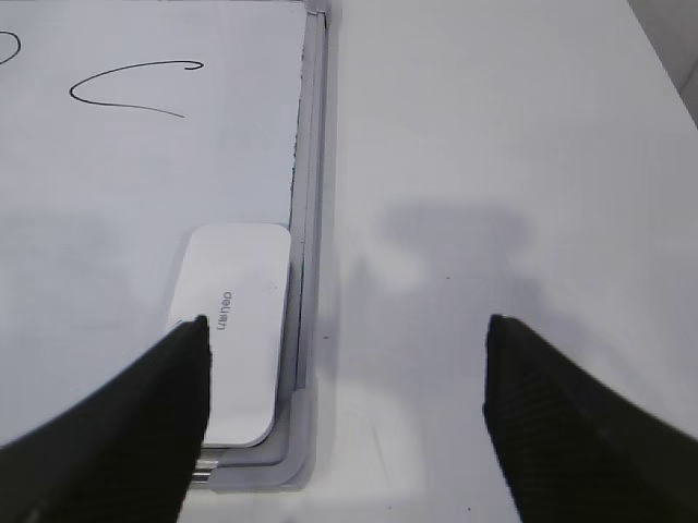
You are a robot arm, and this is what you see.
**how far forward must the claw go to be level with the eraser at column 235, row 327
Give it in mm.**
139 mm.

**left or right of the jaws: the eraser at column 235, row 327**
Left.

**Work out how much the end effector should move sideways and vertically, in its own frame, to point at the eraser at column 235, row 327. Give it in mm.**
Left: 56 mm, then down: 84 mm.

